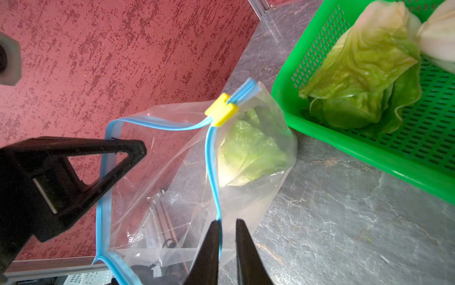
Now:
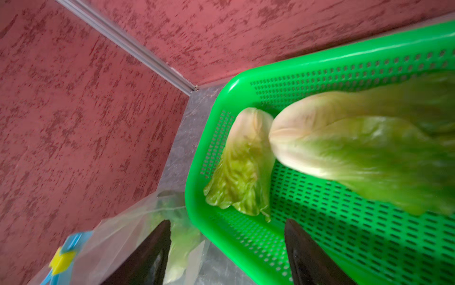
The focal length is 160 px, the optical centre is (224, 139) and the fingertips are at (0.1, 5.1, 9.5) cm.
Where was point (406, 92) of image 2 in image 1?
out of view
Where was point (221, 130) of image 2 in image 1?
[327, 33]
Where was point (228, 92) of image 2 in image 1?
out of view
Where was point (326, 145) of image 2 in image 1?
out of view
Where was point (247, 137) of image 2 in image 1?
[385, 27]
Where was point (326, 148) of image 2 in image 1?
out of view
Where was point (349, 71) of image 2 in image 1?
out of view
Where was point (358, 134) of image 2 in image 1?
out of view
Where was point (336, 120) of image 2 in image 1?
out of view
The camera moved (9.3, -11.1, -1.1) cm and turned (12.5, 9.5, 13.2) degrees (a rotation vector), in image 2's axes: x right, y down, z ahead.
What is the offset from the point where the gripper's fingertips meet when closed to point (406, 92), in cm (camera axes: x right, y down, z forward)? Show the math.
In image 1: out of view, so can't triangulate
Depth by eye ≈ 14.6 cm
Right of the camera ≈ 16.7 cm
Down from the camera ≈ -4.0 cm
Offset = (right, down, depth) − fingertips = (16.7, -4.0, 14.6) − (0.1, 5.1, 9.5) = (16.6, -9.1, 5.1) cm
Would closing now pinch that exact spot? no
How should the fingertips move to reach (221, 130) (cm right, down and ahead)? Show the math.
In image 1: (327, 33)
Lens distortion: small, but non-square pixels can throw off triangulation
Depth by eye ≈ 32.8 cm
Right of the camera = (x − centre x) × depth / focal length = (221 − 224) × 32.8 / 160 = -0.6 cm
Down from the camera = (y − centre y) × depth / focal length = (130 − 139) × 32.8 / 160 = -1.8 cm
Offset = (right, down, depth) − fingertips = (-0.6, -1.8, 32.8) − (0.1, 5.1, 9.5) = (-0.7, -6.9, 23.3) cm
Would closing now pinch that exact spot? no
